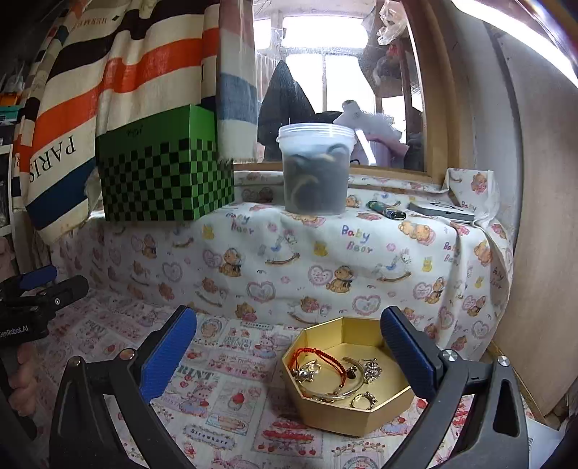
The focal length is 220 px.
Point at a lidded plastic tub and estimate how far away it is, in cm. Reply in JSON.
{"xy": [314, 169], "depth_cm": 23.3}
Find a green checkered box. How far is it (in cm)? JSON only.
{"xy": [162, 177], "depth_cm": 21.5}
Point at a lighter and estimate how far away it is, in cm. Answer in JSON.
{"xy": [386, 211], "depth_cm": 24.9}
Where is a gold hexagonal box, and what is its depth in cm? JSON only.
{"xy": [361, 414], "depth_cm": 10.9}
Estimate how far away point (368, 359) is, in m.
0.202
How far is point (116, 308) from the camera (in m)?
0.265
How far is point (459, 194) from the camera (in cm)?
27.3
